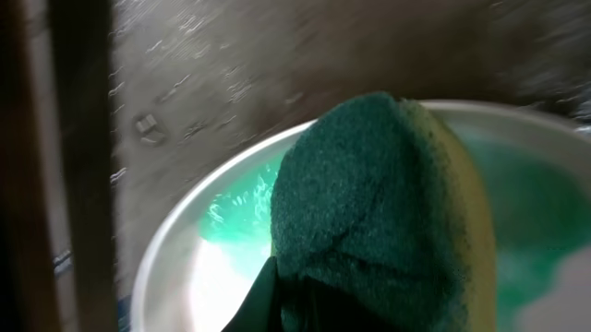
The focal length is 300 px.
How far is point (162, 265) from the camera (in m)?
0.117
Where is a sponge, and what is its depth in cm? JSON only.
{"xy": [382, 227], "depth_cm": 7.4}
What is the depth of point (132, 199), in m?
0.113
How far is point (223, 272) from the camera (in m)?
0.110
